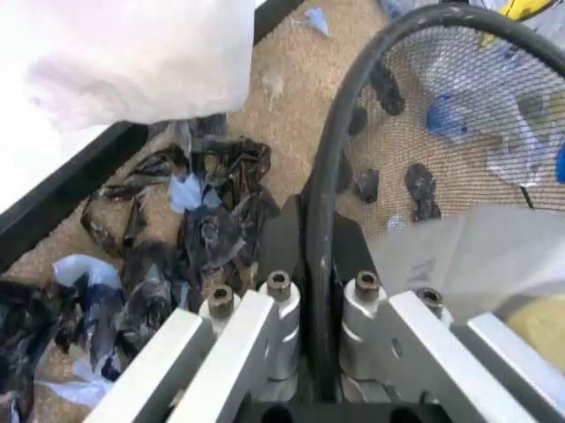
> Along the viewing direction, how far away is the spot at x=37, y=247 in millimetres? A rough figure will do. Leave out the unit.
281
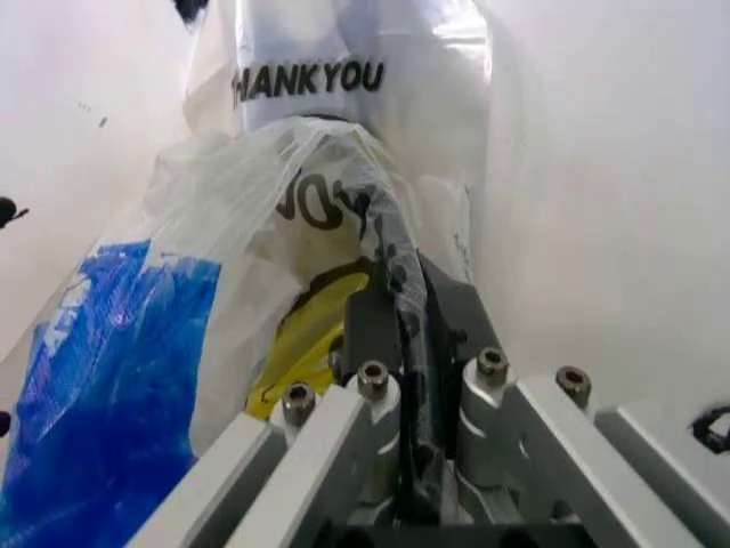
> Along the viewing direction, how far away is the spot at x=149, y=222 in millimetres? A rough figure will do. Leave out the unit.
124
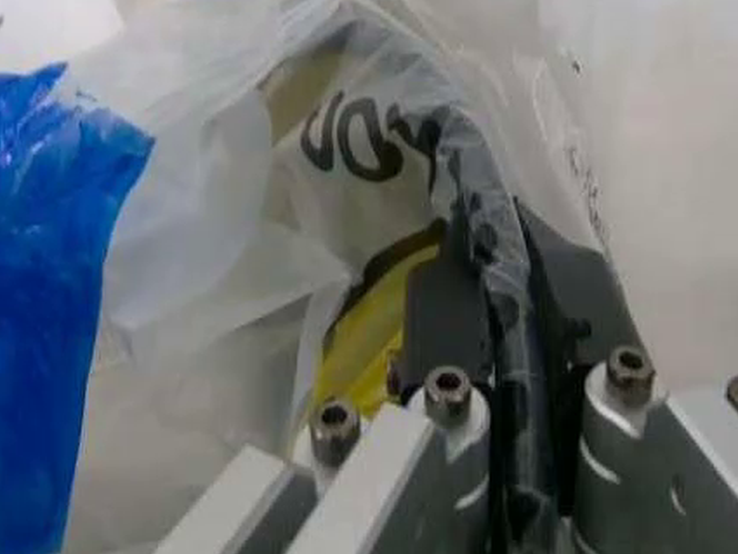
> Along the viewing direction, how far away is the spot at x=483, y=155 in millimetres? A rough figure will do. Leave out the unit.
118
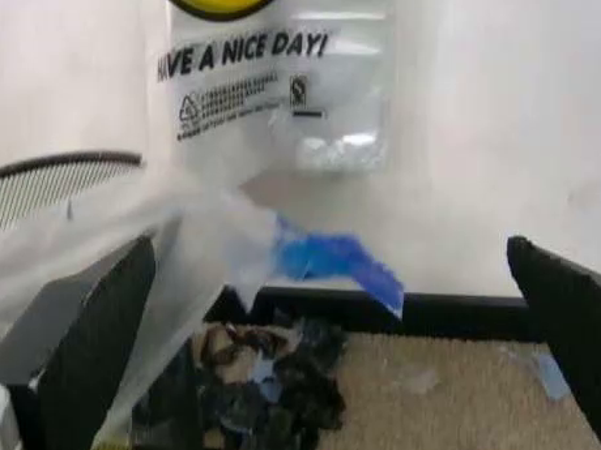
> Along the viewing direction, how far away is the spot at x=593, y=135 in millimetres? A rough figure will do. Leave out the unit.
433
